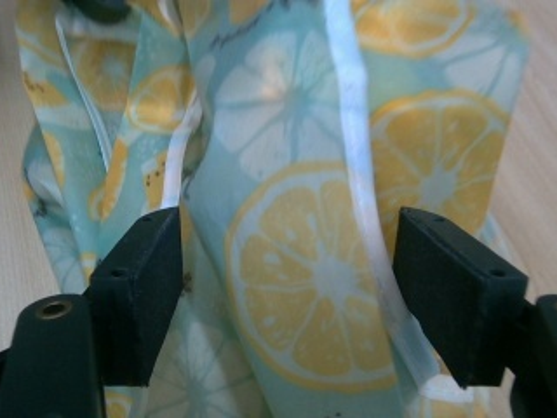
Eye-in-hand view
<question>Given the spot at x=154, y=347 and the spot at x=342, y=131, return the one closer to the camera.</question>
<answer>spot at x=154, y=347</answer>
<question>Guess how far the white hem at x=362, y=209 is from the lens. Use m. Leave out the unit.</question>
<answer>0.096</answer>
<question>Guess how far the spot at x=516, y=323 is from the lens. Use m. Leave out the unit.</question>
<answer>0.070</answer>
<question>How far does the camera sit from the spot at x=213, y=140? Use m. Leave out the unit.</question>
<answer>0.110</answer>
